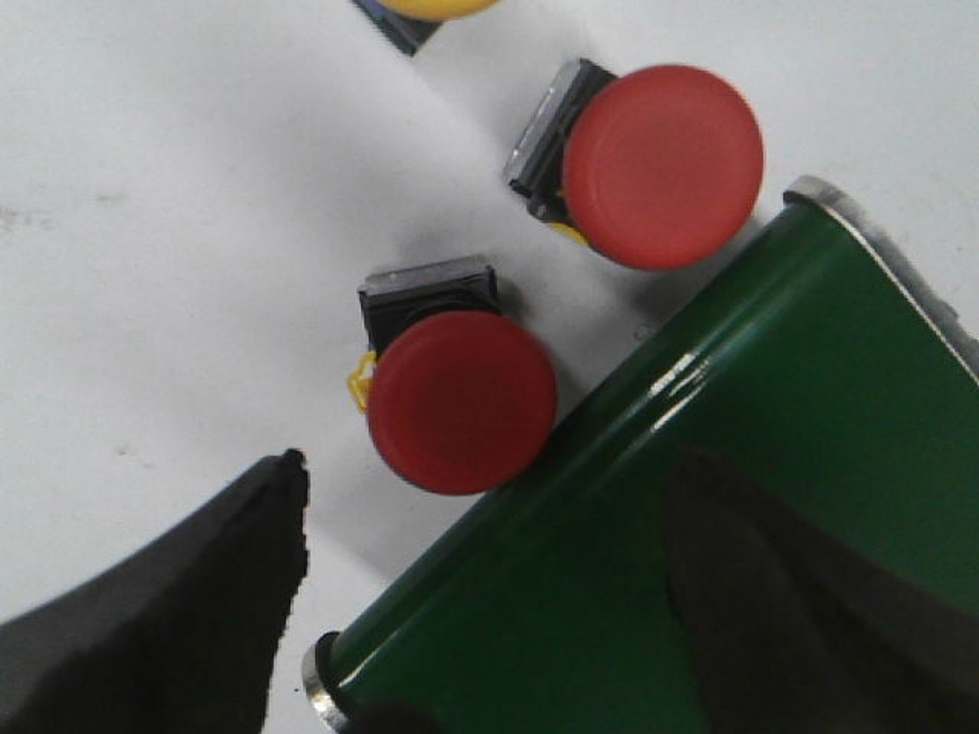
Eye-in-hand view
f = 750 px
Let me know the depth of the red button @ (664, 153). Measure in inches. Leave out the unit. 5.5
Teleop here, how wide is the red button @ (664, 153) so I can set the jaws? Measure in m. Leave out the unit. 0.038
